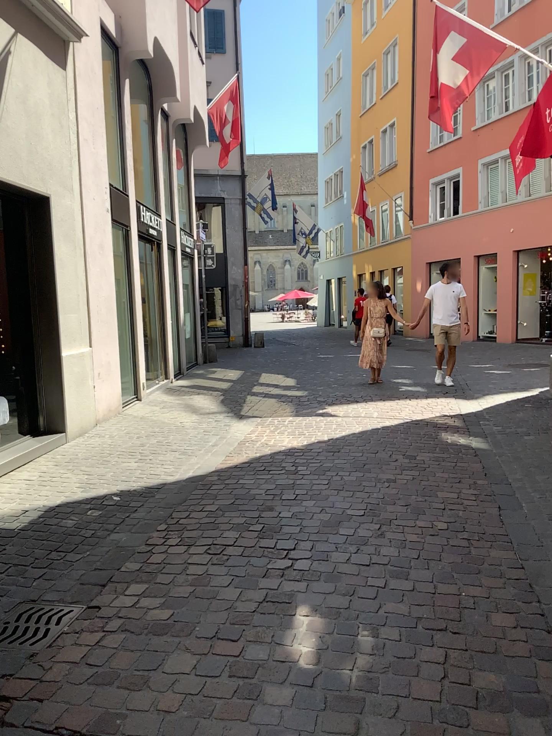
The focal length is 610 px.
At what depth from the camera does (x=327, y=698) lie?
6.82ft

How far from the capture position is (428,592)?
9.23 ft

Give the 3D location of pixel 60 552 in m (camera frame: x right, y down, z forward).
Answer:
(-1.21, 1.04, 3.42)

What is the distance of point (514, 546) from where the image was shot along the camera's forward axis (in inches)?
131

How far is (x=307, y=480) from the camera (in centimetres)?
454

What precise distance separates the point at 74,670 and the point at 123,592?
610 millimetres

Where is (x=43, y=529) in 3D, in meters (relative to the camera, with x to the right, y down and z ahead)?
(-1.42, 0.99, 3.73)

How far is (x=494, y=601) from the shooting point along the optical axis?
2.74 metres

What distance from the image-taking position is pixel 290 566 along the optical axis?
3.10 metres

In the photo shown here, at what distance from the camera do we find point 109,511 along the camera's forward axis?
4023 millimetres

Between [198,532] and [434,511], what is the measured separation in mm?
1465

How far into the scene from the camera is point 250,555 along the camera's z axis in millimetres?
3266

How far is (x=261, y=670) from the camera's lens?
224 centimetres

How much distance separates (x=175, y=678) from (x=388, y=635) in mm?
851

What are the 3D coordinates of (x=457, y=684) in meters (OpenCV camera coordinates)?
(0.63, 1.12, 2.15)
